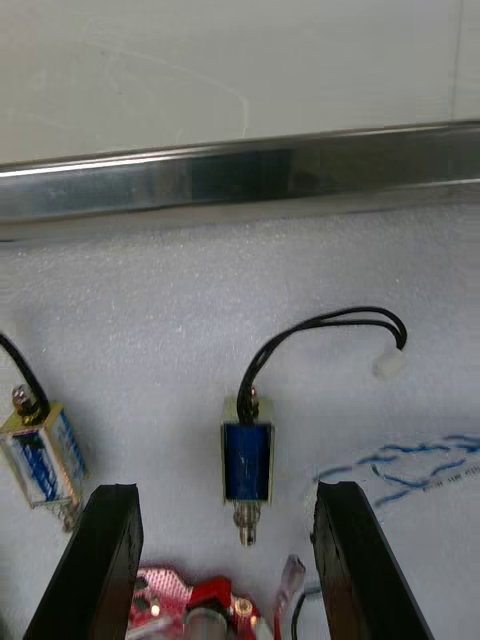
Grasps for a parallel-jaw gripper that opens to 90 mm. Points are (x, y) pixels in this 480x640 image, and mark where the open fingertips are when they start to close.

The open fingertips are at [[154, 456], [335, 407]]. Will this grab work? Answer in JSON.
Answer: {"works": true}

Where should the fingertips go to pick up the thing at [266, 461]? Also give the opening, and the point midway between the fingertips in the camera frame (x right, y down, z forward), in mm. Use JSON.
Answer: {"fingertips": [[186, 436], [305, 437]], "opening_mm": 39, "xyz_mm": [5, 41, 127]}

